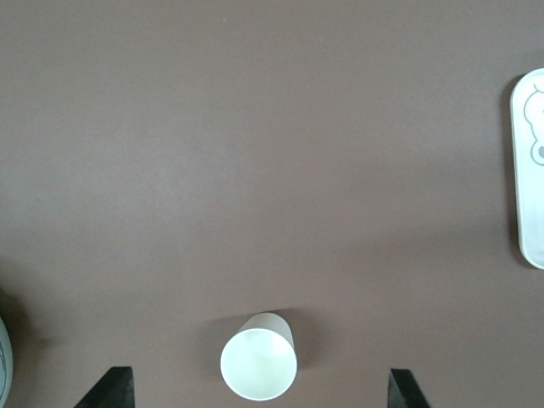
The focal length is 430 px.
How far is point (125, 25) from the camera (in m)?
0.47
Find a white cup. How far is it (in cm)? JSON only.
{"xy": [258, 360], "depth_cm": 44.3}
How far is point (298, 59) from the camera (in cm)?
47.3
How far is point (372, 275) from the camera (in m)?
0.50
